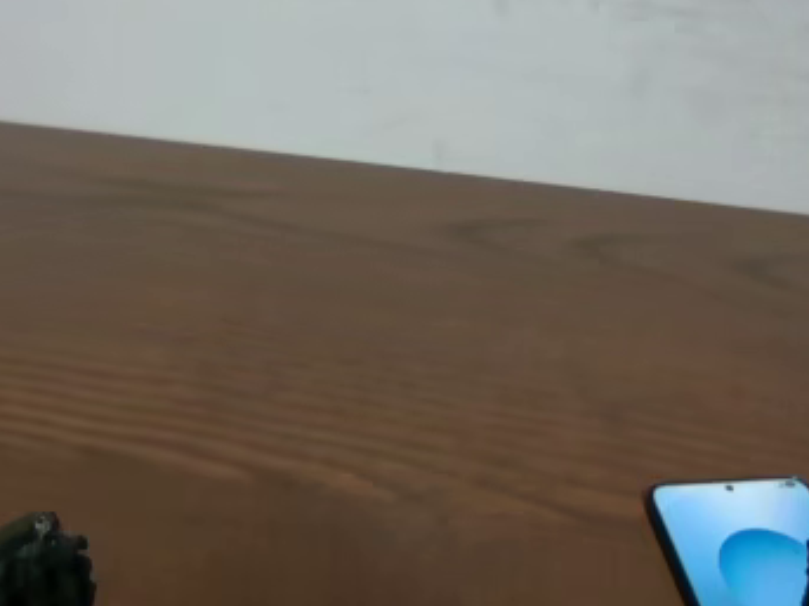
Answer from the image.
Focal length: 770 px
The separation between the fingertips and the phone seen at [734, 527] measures 24.9 cm.
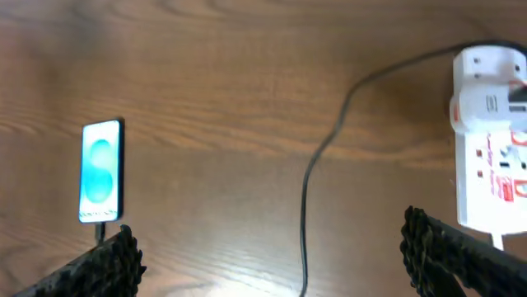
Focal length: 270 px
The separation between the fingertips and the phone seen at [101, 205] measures 39.4 cm.
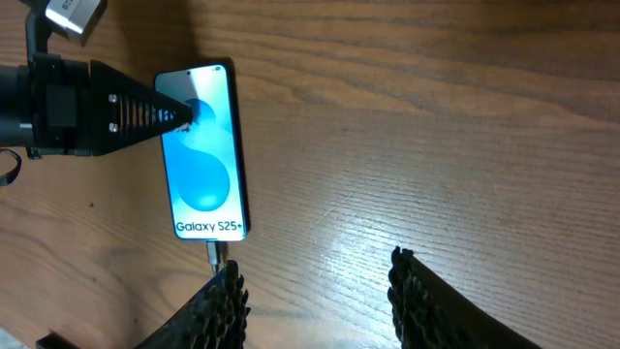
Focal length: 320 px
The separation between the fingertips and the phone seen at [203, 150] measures 21.7 cm.
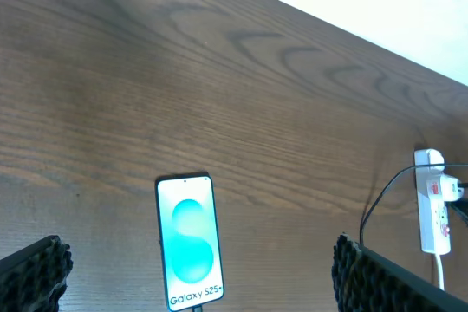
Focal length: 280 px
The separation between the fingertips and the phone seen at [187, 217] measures 26.0 cm.
